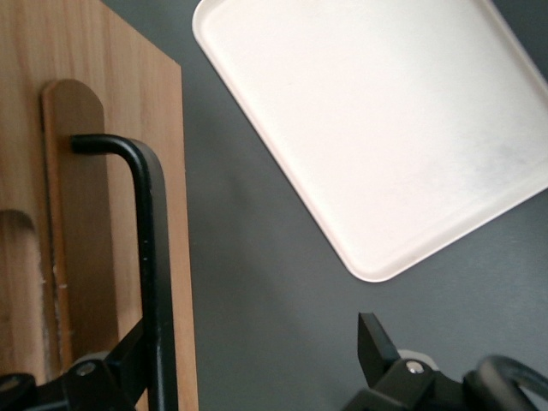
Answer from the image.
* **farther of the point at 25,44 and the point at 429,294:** the point at 429,294
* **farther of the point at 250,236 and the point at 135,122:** the point at 250,236
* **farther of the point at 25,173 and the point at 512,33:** the point at 512,33
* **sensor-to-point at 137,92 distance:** 7.8 inches
